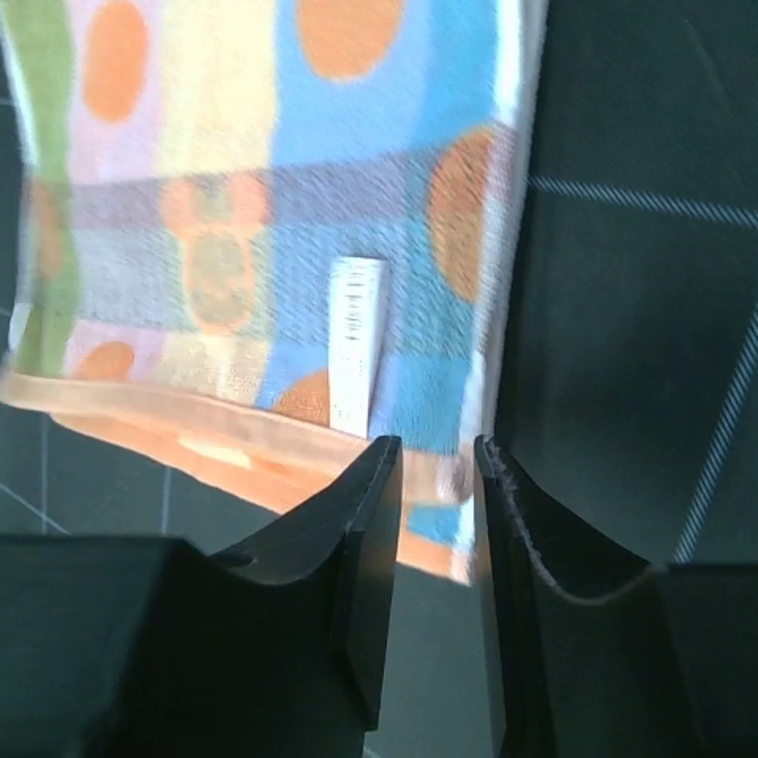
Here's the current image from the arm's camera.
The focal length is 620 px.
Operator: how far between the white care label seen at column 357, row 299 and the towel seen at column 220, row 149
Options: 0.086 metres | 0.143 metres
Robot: 0.086 metres
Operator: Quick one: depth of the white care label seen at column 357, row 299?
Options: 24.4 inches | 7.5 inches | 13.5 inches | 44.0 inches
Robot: 7.5 inches
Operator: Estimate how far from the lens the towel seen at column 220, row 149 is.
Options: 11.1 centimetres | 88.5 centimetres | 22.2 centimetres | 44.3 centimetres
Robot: 22.2 centimetres
